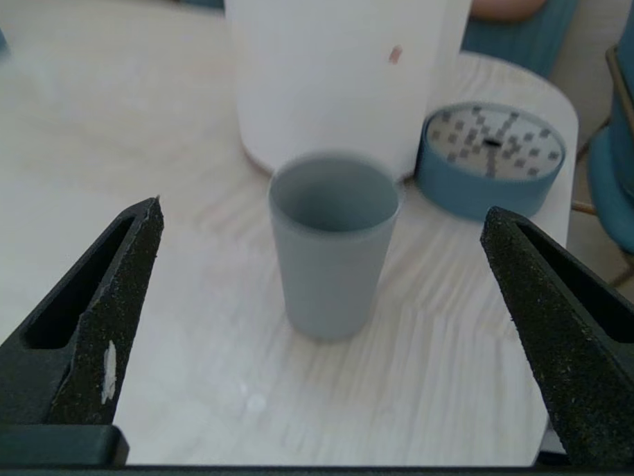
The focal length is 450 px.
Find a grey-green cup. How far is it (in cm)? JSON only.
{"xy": [332, 243], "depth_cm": 24.7}
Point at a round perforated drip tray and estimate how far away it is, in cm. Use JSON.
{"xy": [489, 158], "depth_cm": 40.0}
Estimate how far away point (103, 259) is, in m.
0.109
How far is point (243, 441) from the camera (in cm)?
27.6
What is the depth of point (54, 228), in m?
0.429
